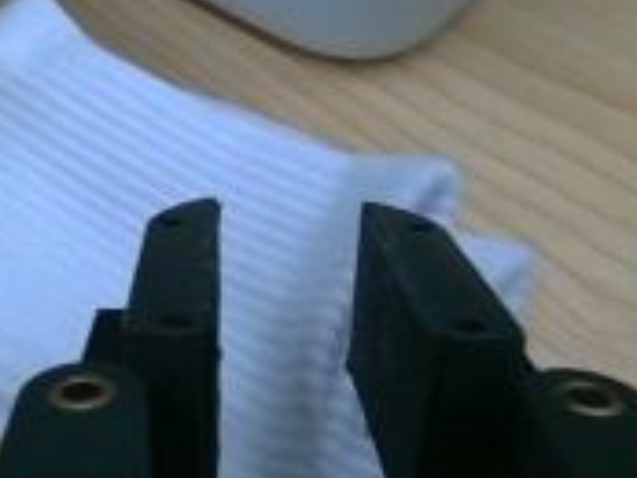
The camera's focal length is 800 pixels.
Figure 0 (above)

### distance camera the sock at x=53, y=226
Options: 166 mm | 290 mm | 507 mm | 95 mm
166 mm

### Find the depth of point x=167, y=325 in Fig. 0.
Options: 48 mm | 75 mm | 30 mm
75 mm

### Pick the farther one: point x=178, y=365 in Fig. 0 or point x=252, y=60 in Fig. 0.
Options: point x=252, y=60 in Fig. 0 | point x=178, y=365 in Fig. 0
point x=252, y=60 in Fig. 0

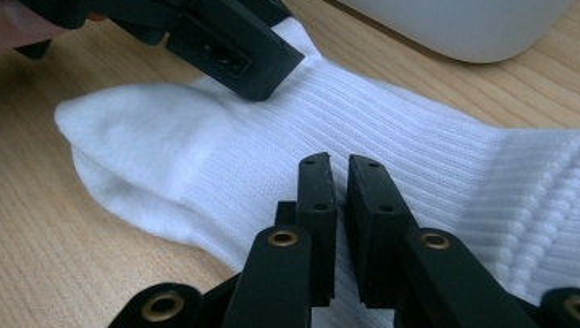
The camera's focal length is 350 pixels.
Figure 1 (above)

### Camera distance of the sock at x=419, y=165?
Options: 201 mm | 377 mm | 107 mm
107 mm

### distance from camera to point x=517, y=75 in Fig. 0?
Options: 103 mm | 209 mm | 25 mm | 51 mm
209 mm

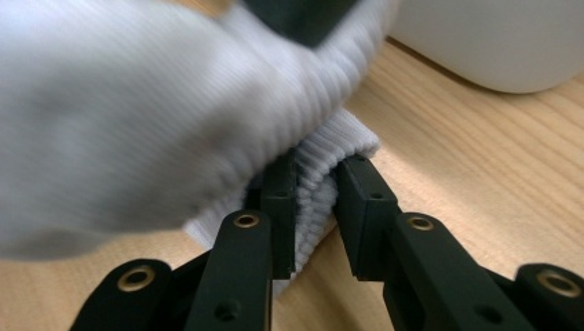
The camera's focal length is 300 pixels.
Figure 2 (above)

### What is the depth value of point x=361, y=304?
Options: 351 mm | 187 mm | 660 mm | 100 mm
100 mm

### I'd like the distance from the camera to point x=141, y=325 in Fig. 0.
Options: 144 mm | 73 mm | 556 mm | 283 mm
73 mm

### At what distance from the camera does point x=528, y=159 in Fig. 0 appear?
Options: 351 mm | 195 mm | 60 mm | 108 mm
195 mm

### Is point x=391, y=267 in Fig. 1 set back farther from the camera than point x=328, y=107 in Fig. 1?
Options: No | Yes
No

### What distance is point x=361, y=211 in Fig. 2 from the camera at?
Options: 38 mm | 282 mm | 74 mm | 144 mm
74 mm

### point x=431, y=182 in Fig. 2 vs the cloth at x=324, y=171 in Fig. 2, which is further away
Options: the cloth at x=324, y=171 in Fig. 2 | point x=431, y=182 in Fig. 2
point x=431, y=182 in Fig. 2

